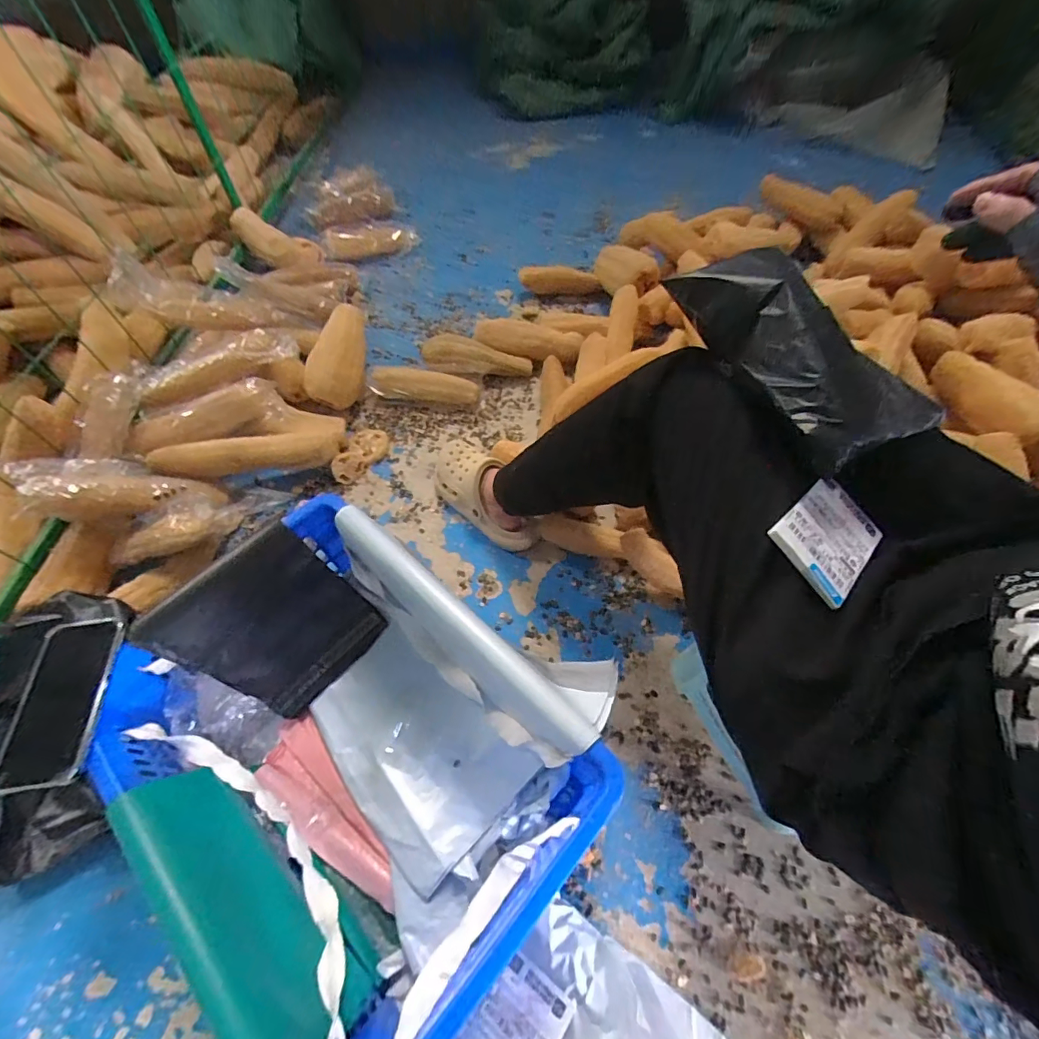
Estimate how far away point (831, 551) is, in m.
0.402
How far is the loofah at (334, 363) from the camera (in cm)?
104.0
